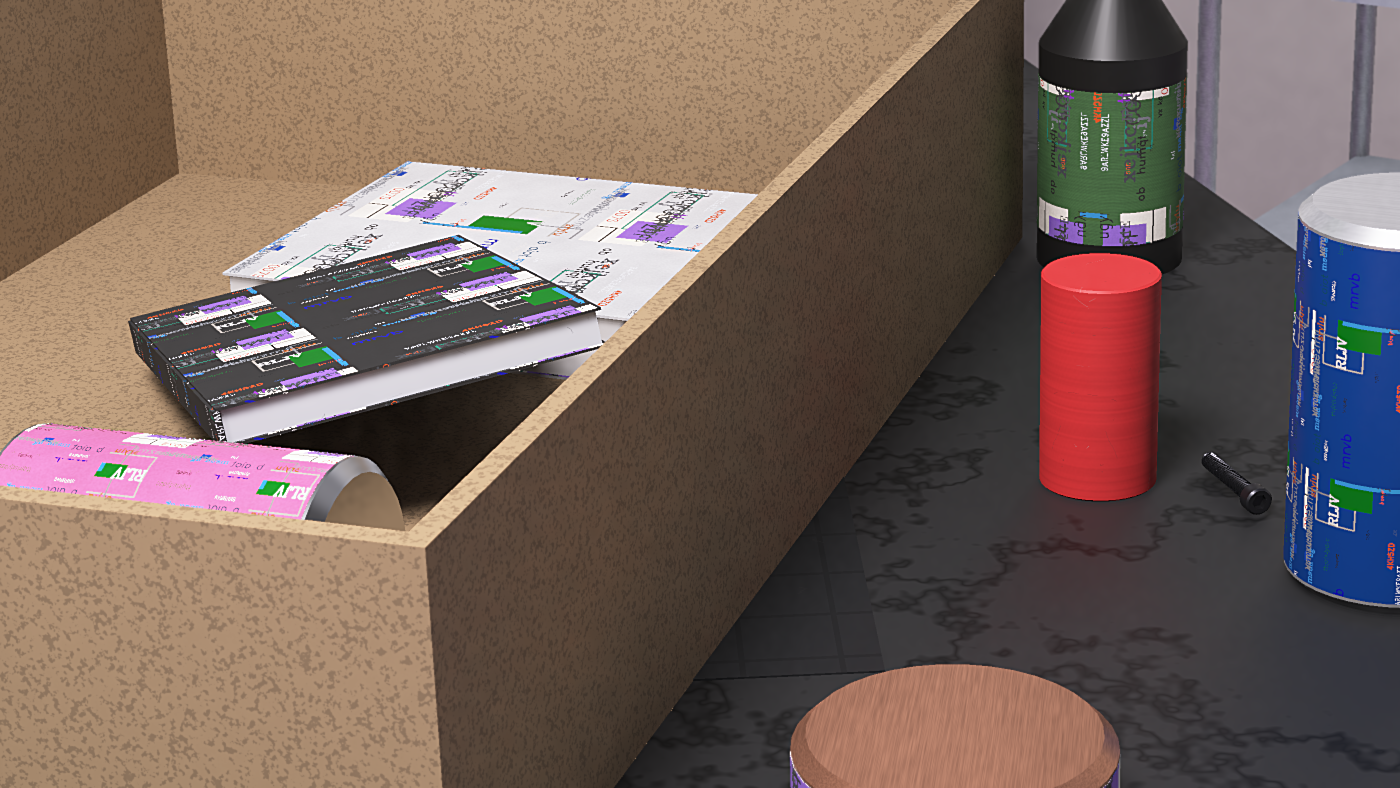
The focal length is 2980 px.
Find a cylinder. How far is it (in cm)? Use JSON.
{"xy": [1099, 376], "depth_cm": 97.5}
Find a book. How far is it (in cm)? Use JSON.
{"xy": [359, 337], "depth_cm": 99.2}
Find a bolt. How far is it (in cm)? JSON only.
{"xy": [1238, 484], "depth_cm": 98.6}
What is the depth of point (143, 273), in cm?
123.5
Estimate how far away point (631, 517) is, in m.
0.814
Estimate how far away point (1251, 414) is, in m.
1.059
